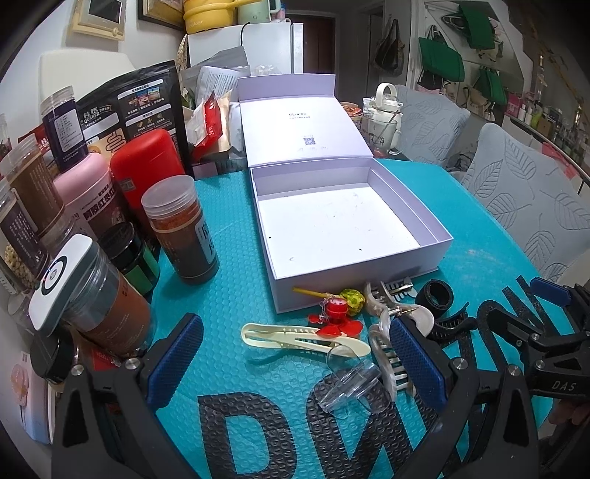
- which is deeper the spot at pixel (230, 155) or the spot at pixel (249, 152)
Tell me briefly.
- Farther: the spot at pixel (230, 155)
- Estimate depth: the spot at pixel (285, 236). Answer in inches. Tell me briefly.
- About 12.1 inches.
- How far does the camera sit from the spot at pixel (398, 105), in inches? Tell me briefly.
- 18.5 inches or so.
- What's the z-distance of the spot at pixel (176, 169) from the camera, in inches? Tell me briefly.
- Depth: 10.9 inches.
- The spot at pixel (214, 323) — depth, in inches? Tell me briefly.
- Estimated at 8.7 inches.
